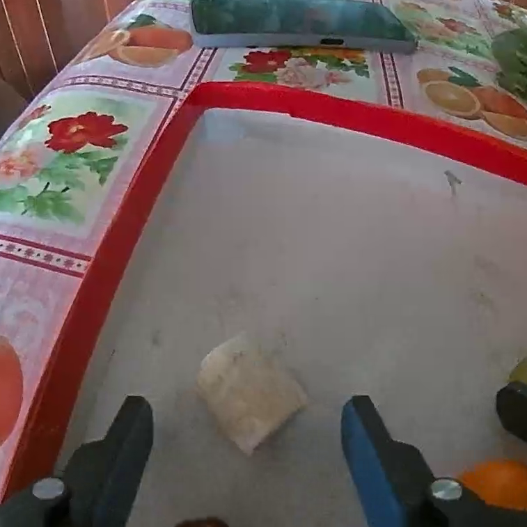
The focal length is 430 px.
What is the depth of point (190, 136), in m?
0.18
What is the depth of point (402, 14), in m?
0.30
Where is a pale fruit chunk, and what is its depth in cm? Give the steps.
Location: (245, 388)
Endpoints: (211, 352), (278, 427)
Apparent size = sqrt((278 - 211)^2 + (427 - 352)^2) = 101 px
True size: about 2.8 cm
Distance from the camera = focal length * true size / apparent size = 430 * 2.8 / 101 = 11.9 cm
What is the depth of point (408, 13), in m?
0.30
